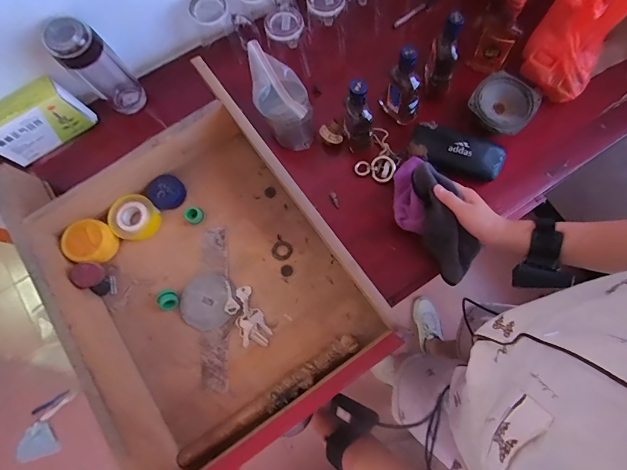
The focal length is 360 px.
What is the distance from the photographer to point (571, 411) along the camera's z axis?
229mm

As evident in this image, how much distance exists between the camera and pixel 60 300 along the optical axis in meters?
0.52

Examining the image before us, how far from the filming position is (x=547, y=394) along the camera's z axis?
25.0 centimetres

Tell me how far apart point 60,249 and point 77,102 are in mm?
275

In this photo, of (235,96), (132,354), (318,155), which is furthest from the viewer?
(235,96)

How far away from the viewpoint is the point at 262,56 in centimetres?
59.2

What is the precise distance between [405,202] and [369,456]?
14.44 inches

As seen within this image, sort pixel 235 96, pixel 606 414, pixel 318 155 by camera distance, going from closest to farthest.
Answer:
1. pixel 606 414
2. pixel 318 155
3. pixel 235 96

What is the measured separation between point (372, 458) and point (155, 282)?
42.1 cm

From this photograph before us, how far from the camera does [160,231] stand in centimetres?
62.2

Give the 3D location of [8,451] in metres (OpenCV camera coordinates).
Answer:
(-1.106, 0.793, 1.430)

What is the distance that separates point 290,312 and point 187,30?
1.927 ft

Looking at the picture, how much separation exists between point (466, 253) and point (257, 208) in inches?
13.71

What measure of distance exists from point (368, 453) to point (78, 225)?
54.9 centimetres

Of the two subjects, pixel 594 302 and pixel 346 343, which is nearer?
pixel 594 302

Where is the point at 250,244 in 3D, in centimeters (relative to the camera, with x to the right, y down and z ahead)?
(-10.1, 1.6, 60.1)

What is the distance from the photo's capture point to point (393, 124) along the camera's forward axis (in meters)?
0.69

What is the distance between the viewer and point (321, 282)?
578 mm

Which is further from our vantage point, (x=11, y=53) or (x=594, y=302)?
(x=11, y=53)

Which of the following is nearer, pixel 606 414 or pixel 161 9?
pixel 606 414

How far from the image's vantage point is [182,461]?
1.696ft

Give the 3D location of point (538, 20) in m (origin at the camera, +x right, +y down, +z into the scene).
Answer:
(0.571, -0.546, 0.848)

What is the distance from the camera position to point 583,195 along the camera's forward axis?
1.19 m
